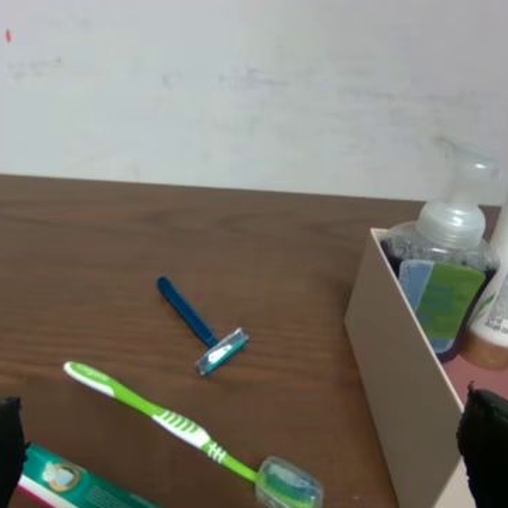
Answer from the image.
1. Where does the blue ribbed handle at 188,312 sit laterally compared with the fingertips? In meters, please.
0.037m left
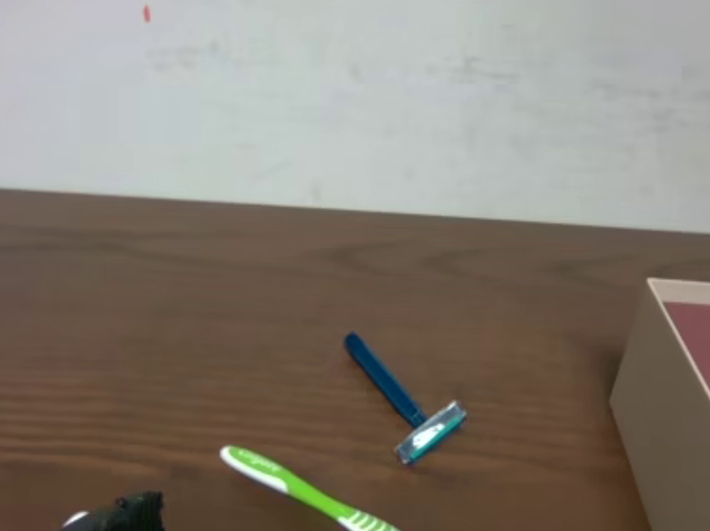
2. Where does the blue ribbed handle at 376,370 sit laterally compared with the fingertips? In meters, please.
0.044m left
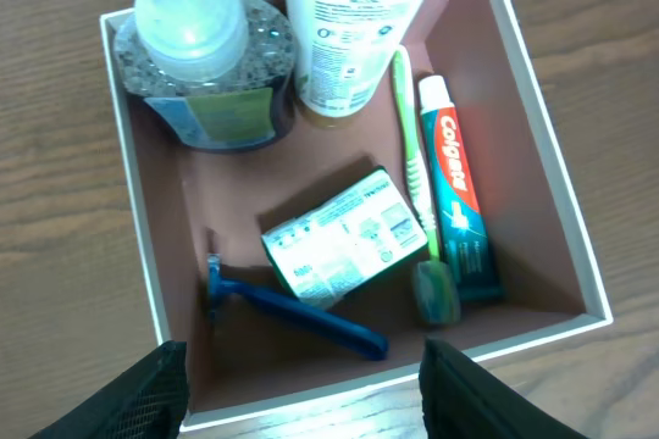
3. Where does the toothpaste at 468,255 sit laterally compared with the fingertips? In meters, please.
0.107m right
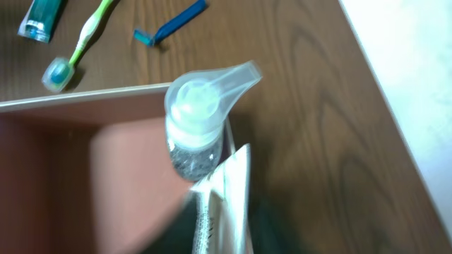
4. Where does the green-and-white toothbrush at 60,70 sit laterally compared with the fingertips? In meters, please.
0.187m left
